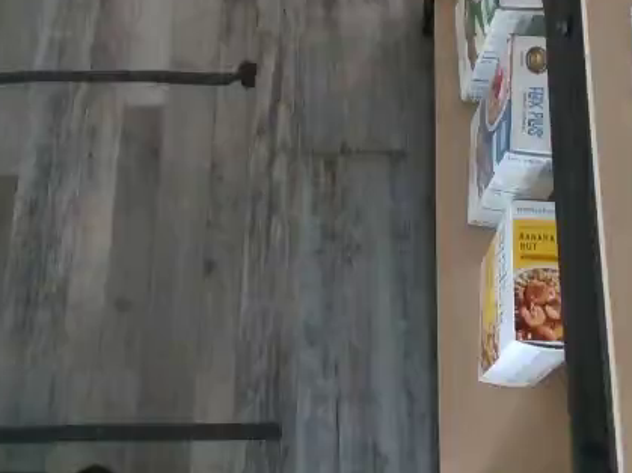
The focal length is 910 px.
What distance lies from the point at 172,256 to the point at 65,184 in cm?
17.0

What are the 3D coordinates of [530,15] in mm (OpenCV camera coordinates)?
(210, -217, 900)

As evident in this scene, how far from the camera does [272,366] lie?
105.4cm

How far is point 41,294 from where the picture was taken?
1089mm

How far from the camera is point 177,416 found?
3.422 feet

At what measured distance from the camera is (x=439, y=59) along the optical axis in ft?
3.557

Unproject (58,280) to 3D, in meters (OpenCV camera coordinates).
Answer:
(-0.313, 0.054, 1.093)

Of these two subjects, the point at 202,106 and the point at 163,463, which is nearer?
the point at 163,463

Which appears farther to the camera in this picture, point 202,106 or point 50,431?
point 202,106

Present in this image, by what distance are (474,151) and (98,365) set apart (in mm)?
499

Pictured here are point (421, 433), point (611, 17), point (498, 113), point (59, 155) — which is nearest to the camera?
point (611, 17)

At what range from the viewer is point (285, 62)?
117.0 centimetres

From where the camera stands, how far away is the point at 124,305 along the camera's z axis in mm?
1082

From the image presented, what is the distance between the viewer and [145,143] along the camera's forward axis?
3.748 ft

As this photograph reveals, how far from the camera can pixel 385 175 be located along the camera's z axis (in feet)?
3.672

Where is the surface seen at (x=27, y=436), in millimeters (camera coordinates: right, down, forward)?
(-331, 229, 1044)

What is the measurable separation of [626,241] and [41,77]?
886mm

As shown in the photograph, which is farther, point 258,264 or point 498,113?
point 258,264

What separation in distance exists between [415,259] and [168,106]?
1.220 feet

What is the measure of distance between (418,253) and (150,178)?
1.132 feet

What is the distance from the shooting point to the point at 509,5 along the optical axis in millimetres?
894

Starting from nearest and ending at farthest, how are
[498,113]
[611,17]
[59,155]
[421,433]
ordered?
1. [611,17]
2. [498,113]
3. [421,433]
4. [59,155]

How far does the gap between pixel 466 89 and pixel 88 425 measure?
0.580m
